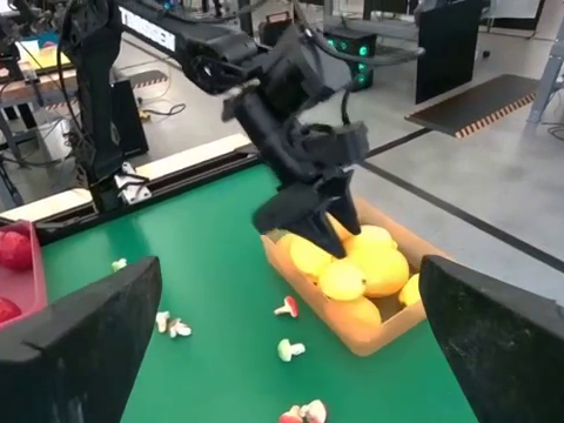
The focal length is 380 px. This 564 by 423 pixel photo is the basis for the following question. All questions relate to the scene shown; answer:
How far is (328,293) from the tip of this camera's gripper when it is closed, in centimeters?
41.0

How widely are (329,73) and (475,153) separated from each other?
265.2 centimetres

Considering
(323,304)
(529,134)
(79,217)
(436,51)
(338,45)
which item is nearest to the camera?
(323,304)

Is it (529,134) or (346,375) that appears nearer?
(346,375)

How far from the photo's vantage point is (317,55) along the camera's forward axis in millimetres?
363

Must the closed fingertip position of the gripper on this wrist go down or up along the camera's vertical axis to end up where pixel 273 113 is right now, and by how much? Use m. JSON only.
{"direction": "up", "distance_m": 0.122}

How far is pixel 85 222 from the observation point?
0.757 metres

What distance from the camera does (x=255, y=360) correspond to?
505mm

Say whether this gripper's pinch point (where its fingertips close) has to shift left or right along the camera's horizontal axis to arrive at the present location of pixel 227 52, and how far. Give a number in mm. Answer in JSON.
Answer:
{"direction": "left", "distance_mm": 60}

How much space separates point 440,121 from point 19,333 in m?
3.324

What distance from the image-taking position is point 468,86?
141.47 inches

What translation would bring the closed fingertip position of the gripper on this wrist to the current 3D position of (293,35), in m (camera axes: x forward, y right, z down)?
(0.250, 0.007, -0.183)

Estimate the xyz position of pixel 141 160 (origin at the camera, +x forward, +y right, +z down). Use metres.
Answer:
(2.861, -1.073, -0.389)

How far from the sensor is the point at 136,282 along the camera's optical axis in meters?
0.089

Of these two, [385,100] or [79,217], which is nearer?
[79,217]

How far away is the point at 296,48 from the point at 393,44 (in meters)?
3.795

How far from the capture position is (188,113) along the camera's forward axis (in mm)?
3622

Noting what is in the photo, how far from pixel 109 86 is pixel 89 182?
209 mm

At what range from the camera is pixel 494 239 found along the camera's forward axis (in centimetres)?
198.1

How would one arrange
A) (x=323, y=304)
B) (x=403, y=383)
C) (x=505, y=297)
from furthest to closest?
(x=323, y=304) > (x=403, y=383) > (x=505, y=297)

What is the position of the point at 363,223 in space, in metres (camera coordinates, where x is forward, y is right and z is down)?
(0.662, 0.137, 0.021)

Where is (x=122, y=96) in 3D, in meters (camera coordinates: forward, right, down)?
(2.557, -1.093, -0.785)

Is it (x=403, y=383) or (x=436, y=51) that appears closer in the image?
(x=403, y=383)

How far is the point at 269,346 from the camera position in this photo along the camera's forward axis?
52.0 cm

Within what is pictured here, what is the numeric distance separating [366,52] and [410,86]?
1.907ft

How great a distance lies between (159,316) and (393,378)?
0.328 meters

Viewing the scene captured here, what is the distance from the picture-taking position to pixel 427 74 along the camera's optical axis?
3357 millimetres
